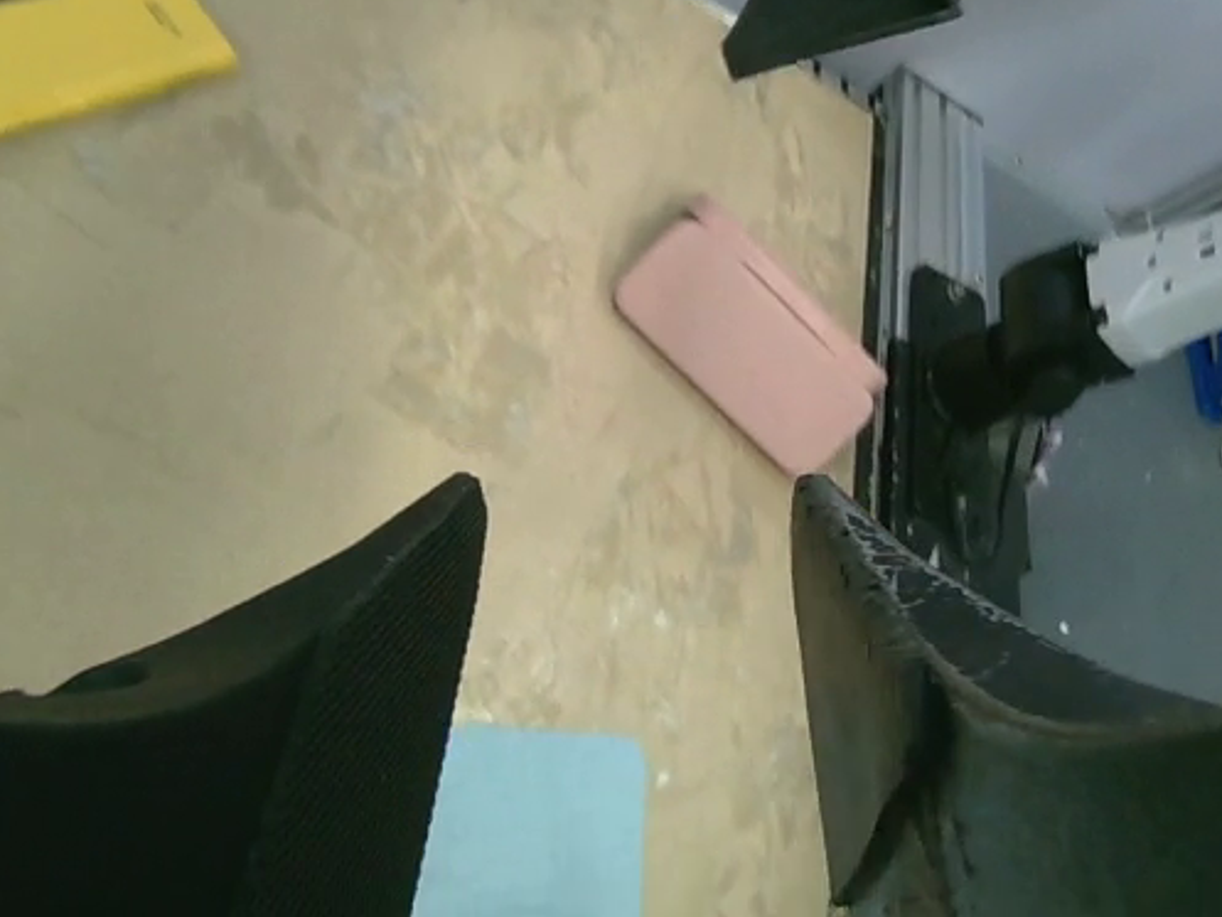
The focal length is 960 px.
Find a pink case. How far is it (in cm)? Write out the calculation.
Location: (709, 298)
Endpoints: (654, 243), (850, 439)
Size in pixels = √((850 − 654)² + (439 − 243)²) = 277 px
True size ≈ 16.3 cm
Depth = focal length × true size ÷ size in pixels = 960 × 16.3 ÷ 277 = 56.5 cm
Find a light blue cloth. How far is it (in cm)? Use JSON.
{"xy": [539, 819], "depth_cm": 42.6}
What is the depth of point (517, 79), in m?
0.589
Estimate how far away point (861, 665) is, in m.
0.097
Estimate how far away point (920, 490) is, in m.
0.626
